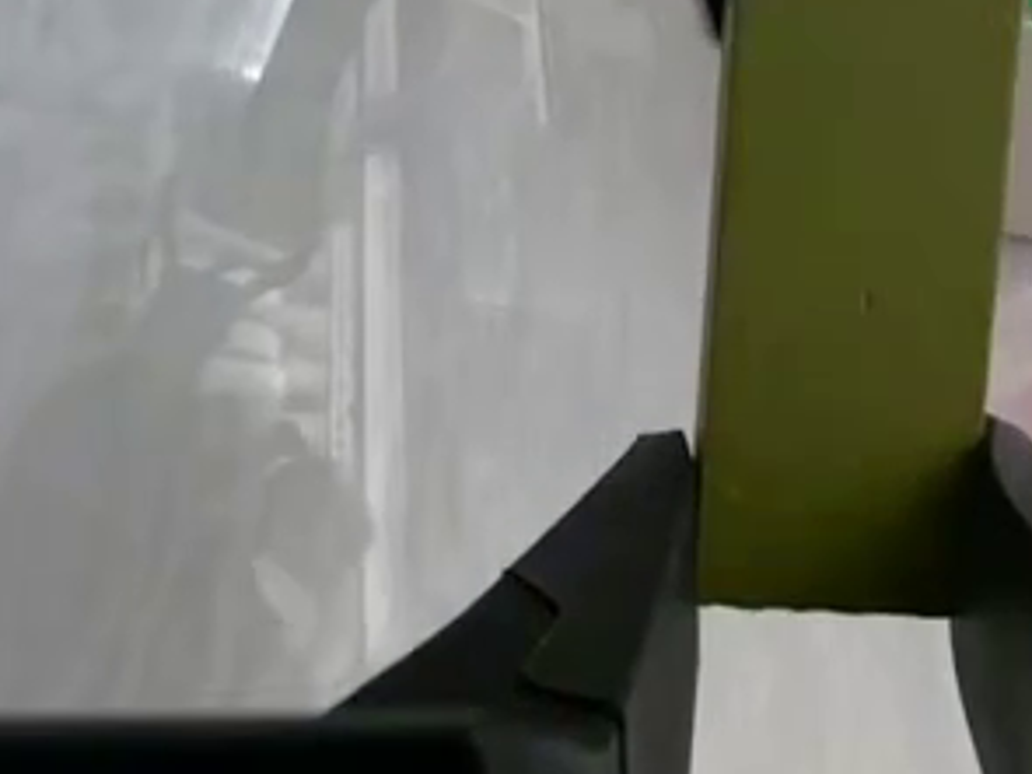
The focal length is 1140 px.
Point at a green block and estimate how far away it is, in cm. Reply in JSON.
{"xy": [876, 8], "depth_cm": 9.1}
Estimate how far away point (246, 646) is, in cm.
19.2
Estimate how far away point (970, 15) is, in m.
0.092
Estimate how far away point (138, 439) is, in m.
0.203
